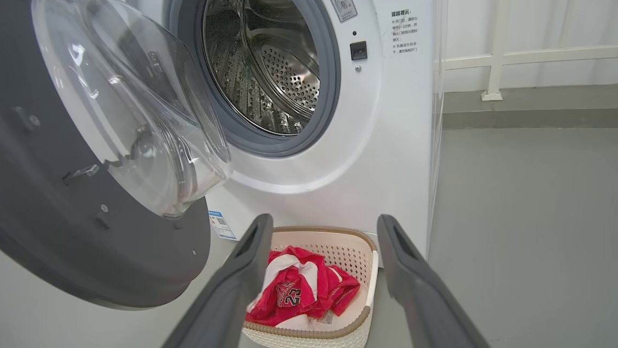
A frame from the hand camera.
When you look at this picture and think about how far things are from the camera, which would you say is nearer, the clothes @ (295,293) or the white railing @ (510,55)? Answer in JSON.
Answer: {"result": "clothes"}
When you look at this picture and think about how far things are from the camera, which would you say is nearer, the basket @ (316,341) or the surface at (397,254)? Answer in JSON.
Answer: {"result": "surface at (397,254)"}
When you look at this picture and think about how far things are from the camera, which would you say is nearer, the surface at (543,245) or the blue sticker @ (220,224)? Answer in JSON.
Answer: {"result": "surface at (543,245)"}
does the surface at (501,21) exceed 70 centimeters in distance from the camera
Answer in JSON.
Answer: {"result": true}
